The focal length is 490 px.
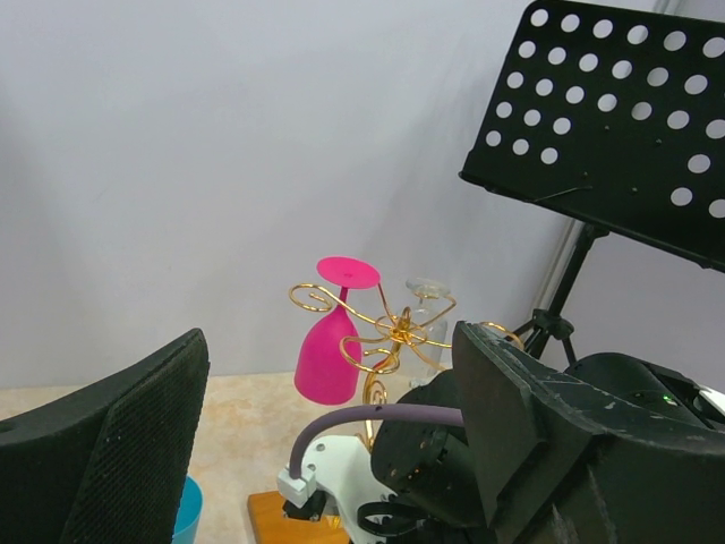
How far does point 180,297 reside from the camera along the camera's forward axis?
788 millimetres

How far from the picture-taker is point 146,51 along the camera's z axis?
622mm

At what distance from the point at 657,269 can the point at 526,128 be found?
1.393 ft

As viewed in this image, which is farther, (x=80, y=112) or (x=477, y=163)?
(x=477, y=163)

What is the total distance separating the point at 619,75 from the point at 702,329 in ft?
1.571

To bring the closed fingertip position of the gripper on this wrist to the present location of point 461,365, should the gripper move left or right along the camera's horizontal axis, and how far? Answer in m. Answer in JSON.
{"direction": "right", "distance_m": 0.036}

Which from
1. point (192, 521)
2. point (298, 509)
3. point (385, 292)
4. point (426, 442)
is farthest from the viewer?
point (385, 292)

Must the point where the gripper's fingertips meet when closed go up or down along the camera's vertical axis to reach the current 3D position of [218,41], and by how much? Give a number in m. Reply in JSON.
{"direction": "up", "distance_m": 0.334}

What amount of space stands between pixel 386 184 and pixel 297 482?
2.091ft

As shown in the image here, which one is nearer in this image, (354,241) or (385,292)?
(354,241)

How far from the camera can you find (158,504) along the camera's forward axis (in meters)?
0.101

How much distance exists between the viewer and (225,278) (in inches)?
31.86

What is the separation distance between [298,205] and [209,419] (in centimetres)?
37.7

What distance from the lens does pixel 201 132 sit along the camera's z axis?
695 millimetres

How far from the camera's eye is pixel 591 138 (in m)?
0.684

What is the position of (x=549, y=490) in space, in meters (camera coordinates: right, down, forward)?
(0.032, 0.038, 0.086)

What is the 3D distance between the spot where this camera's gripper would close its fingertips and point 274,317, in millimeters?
753

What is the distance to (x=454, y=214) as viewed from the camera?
3.156ft

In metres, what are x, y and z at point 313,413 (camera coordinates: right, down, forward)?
(-0.087, 0.246, 0.852)

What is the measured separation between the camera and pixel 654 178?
0.650 meters

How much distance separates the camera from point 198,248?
2.513 ft

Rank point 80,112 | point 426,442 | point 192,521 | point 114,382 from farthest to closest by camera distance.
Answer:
point 80,112
point 192,521
point 426,442
point 114,382

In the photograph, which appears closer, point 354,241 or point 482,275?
point 354,241

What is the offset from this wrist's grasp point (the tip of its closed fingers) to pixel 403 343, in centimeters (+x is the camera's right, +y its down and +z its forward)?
(5.1, 5.6, 36.7)

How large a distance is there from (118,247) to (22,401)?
0.277 metres

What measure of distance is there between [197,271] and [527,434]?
0.750m

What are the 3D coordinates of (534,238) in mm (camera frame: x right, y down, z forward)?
(371, -73, 1082)
